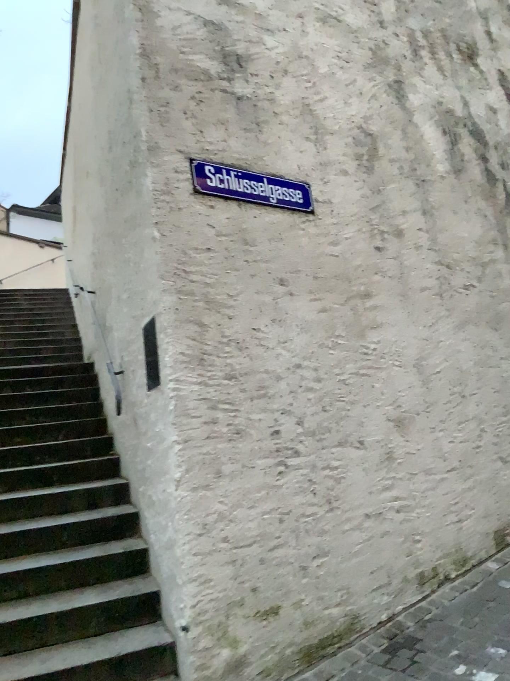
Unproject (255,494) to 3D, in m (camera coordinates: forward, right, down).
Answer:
(2.88, 0.01, 0.82)

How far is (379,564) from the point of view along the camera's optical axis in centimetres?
323

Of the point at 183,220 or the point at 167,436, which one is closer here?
the point at 167,436

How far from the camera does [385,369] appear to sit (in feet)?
12.1

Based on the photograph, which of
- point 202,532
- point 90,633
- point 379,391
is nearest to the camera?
point 202,532

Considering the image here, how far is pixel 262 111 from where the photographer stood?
3684mm

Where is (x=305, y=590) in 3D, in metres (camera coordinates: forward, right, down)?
(2.89, 0.26, 1.31)

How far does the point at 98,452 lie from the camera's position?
4.52 metres

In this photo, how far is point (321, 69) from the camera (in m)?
4.15

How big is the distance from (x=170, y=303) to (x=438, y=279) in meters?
2.32

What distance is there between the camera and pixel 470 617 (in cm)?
305

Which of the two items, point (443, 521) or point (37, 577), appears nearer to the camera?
point (37, 577)

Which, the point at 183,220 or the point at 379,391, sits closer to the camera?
the point at 183,220

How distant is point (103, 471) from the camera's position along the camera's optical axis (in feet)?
14.1

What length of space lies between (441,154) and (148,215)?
2.85m

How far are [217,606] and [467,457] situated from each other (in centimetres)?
217

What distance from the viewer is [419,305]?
4.09 metres

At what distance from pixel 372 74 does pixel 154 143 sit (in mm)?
2243

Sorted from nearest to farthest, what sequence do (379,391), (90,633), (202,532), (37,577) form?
(202,532)
(90,633)
(37,577)
(379,391)

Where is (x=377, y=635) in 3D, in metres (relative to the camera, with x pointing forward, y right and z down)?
(2.96, 0.65, 1.58)

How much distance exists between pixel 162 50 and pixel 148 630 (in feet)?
10.5

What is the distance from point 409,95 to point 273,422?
10.6 ft

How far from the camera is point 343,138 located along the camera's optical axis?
4070 mm
